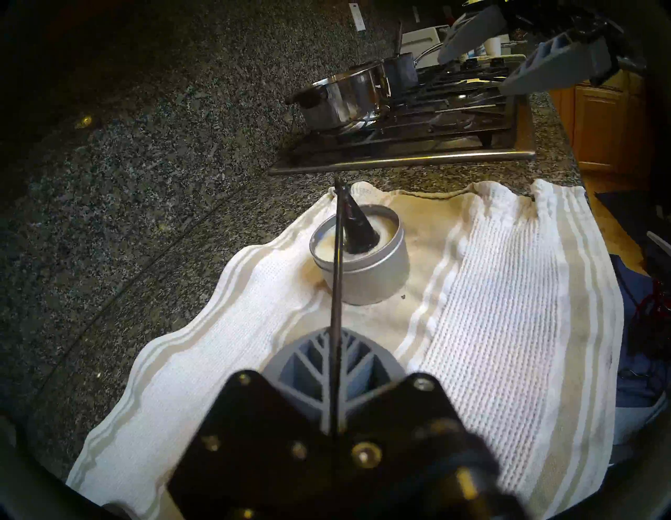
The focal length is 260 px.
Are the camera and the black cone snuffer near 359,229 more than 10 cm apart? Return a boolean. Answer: True
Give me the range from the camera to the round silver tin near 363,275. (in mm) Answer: About 194 mm.
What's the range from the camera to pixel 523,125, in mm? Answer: About 353 mm.
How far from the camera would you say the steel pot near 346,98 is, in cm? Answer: About 46 cm.
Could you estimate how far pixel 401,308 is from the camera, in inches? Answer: About 8 in.
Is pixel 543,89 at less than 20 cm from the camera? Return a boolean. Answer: True
